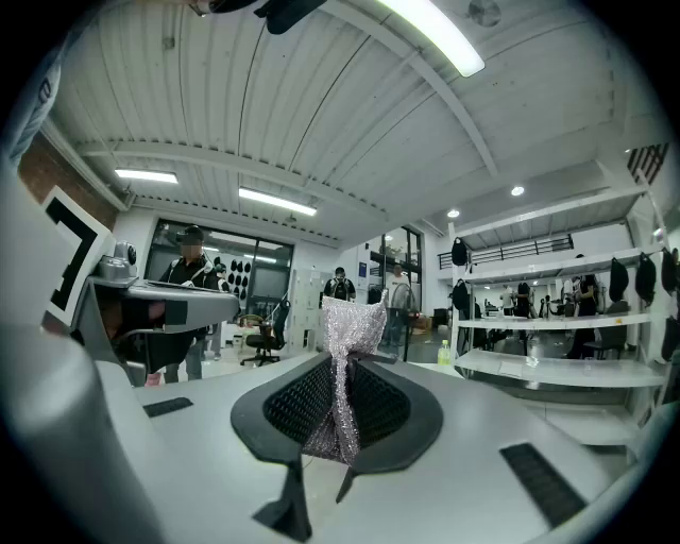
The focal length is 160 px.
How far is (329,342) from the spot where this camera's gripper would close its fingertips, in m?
0.004

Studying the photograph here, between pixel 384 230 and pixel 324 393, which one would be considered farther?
pixel 384 230

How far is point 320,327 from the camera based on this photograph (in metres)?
3.737

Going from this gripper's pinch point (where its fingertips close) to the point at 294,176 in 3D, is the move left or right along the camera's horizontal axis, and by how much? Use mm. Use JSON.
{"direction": "left", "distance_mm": 673}

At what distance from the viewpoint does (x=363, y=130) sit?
1.379 metres

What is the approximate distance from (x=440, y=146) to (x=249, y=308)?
15.140ft

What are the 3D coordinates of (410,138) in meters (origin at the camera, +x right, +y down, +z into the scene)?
(0.790, -1.522, 1.401)

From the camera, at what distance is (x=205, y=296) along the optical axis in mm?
101

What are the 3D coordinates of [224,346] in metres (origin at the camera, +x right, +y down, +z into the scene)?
(-2.341, 1.490, 2.635)

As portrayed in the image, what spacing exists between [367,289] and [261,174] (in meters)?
4.221

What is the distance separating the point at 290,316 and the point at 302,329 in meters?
0.415

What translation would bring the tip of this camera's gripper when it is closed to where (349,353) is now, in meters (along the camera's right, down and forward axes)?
(0.013, 0.002, -0.004)

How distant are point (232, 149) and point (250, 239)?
2.451 m

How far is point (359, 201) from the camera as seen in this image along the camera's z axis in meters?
2.704

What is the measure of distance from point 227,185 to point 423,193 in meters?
3.361

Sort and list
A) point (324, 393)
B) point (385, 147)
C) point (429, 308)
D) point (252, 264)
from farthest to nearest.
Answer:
point (429, 308) → point (252, 264) → point (385, 147) → point (324, 393)

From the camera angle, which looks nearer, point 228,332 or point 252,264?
point 228,332

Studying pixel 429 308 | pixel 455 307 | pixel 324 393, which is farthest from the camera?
pixel 429 308

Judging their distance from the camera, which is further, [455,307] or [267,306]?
[267,306]

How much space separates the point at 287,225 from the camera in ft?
12.672

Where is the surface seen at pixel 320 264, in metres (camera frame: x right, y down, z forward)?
(-0.557, -0.248, 4.310)

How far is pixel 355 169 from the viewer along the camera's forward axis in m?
2.004

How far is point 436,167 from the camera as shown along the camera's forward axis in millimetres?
1734

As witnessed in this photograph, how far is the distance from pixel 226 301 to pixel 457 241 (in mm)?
1783

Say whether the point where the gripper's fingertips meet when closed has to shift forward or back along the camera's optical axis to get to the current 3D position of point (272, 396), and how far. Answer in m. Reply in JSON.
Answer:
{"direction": "back", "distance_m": 0.055}

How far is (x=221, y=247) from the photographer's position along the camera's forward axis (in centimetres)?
331.9

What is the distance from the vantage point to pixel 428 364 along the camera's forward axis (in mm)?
910
